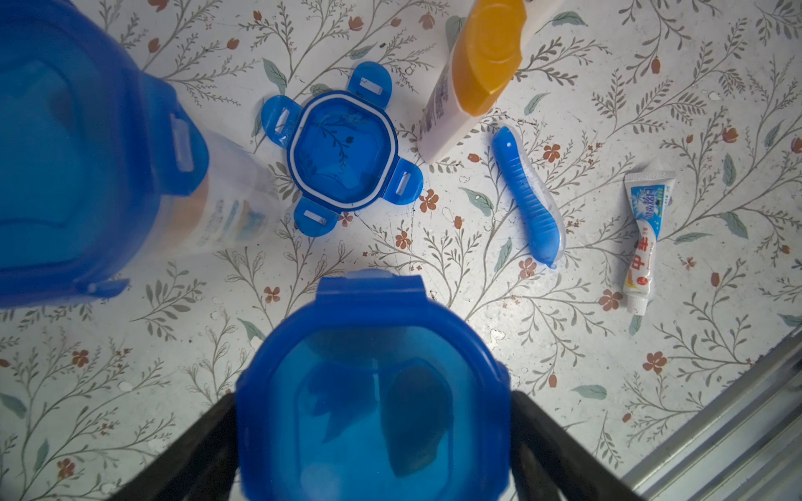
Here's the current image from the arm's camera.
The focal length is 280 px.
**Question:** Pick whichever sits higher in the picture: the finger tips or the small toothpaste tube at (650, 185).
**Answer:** the small toothpaste tube at (650, 185)

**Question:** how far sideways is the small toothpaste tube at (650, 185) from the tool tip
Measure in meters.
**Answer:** 0.210 meters to the right

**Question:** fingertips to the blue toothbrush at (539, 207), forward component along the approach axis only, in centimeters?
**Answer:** 14.3 centimeters

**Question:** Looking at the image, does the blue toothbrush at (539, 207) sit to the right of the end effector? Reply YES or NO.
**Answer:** YES

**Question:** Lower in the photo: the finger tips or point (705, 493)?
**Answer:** point (705, 493)

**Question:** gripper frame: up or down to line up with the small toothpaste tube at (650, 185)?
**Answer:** up

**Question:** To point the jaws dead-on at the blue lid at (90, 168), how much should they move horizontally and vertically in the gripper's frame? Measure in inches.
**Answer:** 3.3 inches to the left; 2.8 inches up

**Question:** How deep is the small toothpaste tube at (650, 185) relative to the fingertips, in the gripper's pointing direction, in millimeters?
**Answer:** 153 millimeters

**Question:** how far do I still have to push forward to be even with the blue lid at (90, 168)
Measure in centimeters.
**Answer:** 1.9 centimeters

